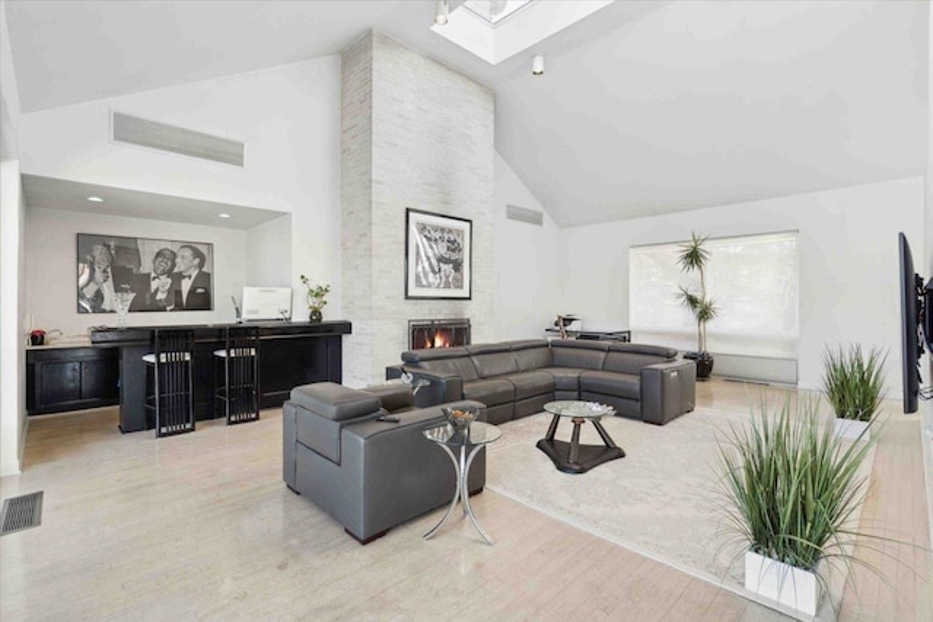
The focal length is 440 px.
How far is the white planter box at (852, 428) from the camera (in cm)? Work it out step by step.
Edges: (835, 428), (869, 432)
Real span ≈ 30.8 cm
Span in pixels = √((869 - 835)² + (432 - 428)²) = 34 px
Depth = focal length · real span / span in pixels = 440 · 30.8 / 34 = 398.6 cm
